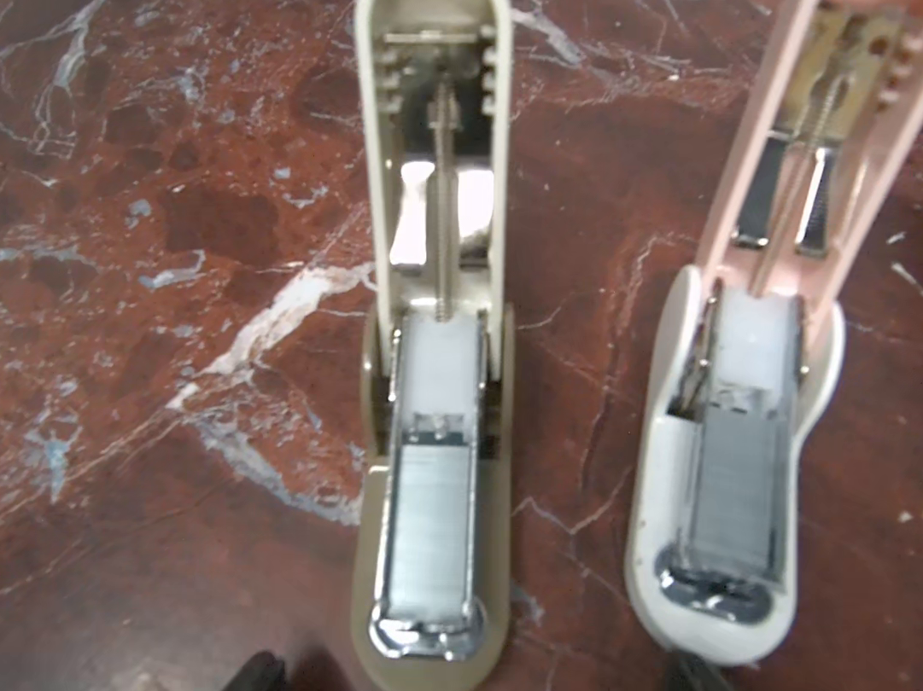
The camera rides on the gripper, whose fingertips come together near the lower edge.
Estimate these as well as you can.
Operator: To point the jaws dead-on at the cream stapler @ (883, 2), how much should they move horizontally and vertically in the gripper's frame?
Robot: Right by 6.1cm, up by 9.2cm.
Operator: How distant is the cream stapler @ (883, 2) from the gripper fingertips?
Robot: About 11.5cm.
